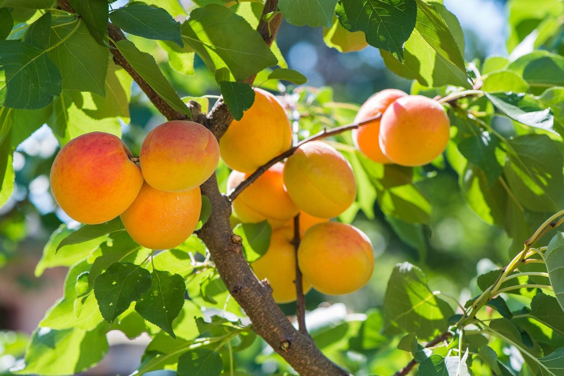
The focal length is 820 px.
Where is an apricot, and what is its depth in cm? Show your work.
Position in the image: (94, 178)
Edge pixels: (80, 221), (110, 134)
Apparent size = √((110 − 80)² + (221 − 134)²) = 92 px
Physical size ≈ 4.9 cm
Distance = focal length × physical size ÷ apparent size = 820 × 4.9 ÷ 92 = 43.7 cm
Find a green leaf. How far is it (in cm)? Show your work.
Position in the image: (226, 41)
Edge pixels: (189, 18), (269, 66)
Apparent size = √((269 − 189)² + (66 − 18)²) = 93 px
Physical size ≈ 5.4 cm
Distance = focal length × physical size ÷ apparent size = 820 × 5.4 ÷ 93 = 47.6 cm
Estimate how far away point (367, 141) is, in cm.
61.5
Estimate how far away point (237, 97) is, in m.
0.47
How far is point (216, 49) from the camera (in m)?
0.48
